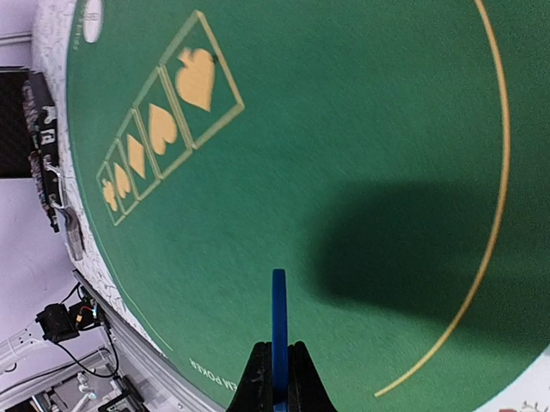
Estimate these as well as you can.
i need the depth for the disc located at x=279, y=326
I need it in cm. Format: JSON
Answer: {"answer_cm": 8.0}
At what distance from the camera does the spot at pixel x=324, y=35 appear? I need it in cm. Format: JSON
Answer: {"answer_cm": 8.4}
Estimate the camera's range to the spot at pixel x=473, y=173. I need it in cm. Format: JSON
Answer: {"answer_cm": 6.9}
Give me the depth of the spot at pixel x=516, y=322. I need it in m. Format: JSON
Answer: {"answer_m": 0.067}
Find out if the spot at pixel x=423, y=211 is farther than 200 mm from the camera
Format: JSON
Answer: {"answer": false}
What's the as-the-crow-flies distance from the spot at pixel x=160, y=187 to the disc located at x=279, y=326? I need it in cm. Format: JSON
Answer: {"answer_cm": 13.1}
